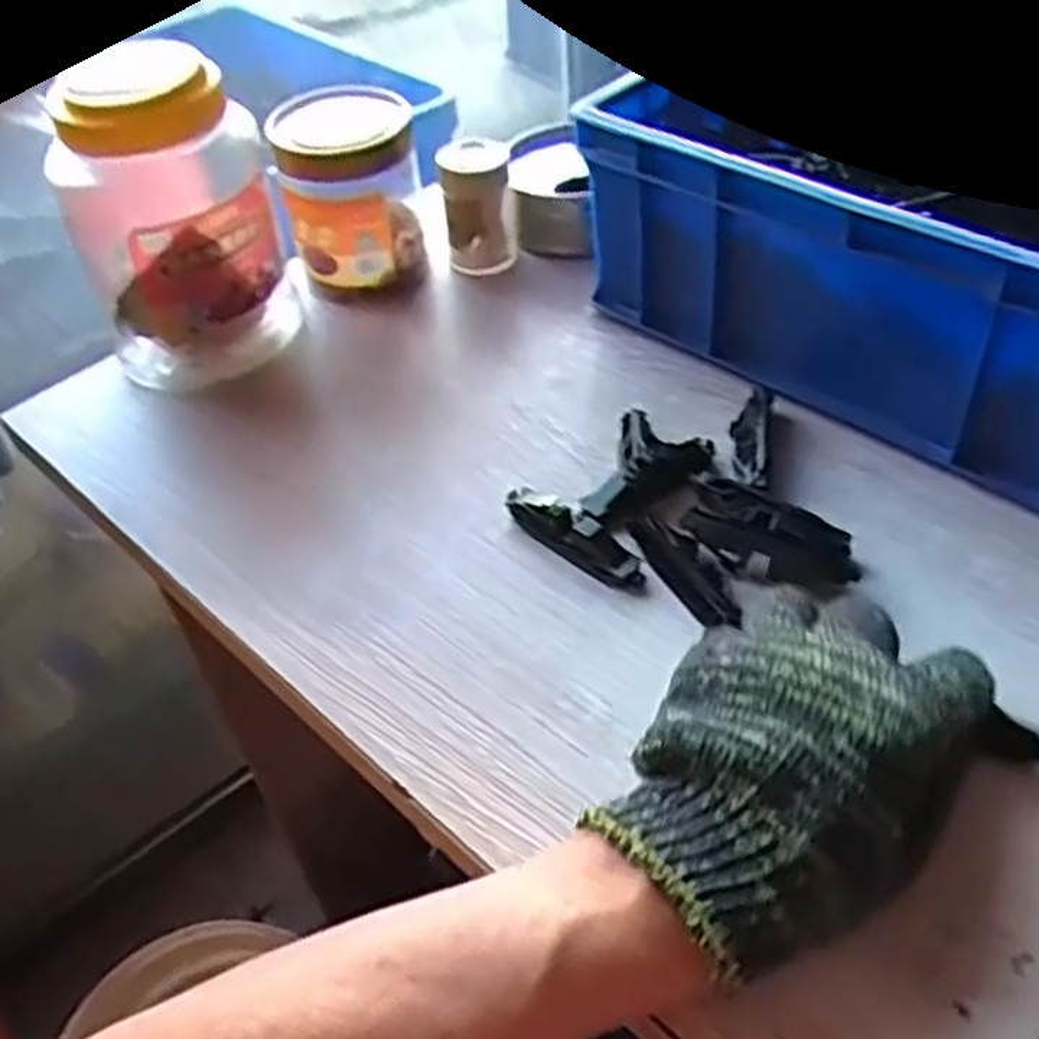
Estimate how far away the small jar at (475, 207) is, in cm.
64.9
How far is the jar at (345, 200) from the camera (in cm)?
63.5
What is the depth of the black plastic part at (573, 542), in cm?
47.6
